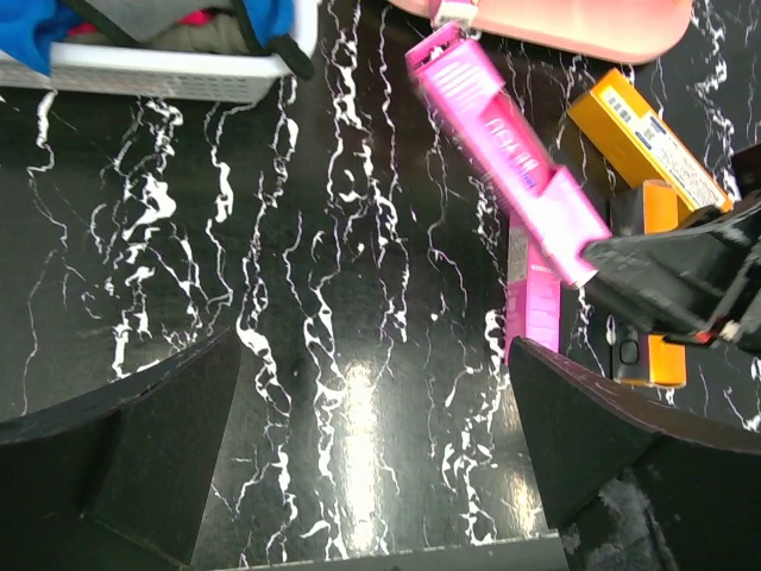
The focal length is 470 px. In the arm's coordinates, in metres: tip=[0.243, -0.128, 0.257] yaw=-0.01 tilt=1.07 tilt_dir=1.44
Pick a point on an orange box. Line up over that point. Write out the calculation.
Orange box: pixel (611, 113)
Spot straight below the gripper: (309, 367)
Offset right in the picture ≈ 0.280 m
Offset up in the picture ≈ 0.251 m
Picture right, in the arm's axes = (cos(yaw), sin(yaw)) = (cos(-0.01), sin(-0.01)) = (1.000, -0.010)
Picture up, in the arm's axes = (-sin(yaw), cos(yaw)) = (0.010, 1.000)
Move = offset right × picture right + offset up × picture up = 0.280 × (1.000, -0.010) + 0.251 × (0.010, 1.000) = (0.283, 0.248) m
New position = tip + move = (0.243, -0.128) + (0.283, 0.248) = (0.526, 0.120) m
Distance to move = √(0.283² + 0.248²) = 0.376 m
Lined up to begin with (within 0.02 m)? 0.376 ≥ 0.02, so no
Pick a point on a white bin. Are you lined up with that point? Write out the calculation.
White bin: pixel (194, 68)
Spot straight below the gripper: (309, 367)
Offset right in the picture ≈ -0.093 m
Offset up in the picture ≈ 0.188 m
Picture right, in the arm's axes = (cos(yaw), sin(yaw)) = (cos(-0.01), sin(-0.01)) = (1.000, -0.010)
Picture up, in the arm's axes = (-sin(yaw), cos(yaw)) = (0.010, 1.000)
Move = offset right × picture right + offset up × picture up = -0.093 × (1.000, -0.010) + 0.188 × (0.010, 1.000) = (-0.091, 0.189) m
New position = tip + move = (0.243, -0.128) + (-0.091, 0.189) = (0.152, 0.061) m
Distance to move = √((-0.091)² + 0.189²) = 0.210 m
Lined up (within 0.02 m)? 0.210 ≥ 0.02, so no
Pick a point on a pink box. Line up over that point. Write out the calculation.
Pink box: pixel (450, 68)
Spot straight below the gripper: (309, 367)
Offset right in the picture ≈ 0.063 m
Offset up in the picture ≈ 0.178 m
Picture right, in the arm's axes = (cos(yaw), sin(yaw)) = (cos(-0.01), sin(-0.01)) = (1.000, -0.010)
Picture up, in the arm's axes = (-sin(yaw), cos(yaw)) = (0.010, 1.000)
Move = offset right × picture right + offset up × picture up = 0.063 × (1.000, -0.010) + 0.178 × (0.010, 1.000) = (0.065, 0.177) m
New position = tip + move = (0.243, -0.128) + (0.065, 0.177) = (0.308, 0.049) m
Distance to move = √(0.065² + 0.177²) = 0.189 m
Lined up to begin with (within 0.02 m)? 0.189 ≥ 0.02, so no
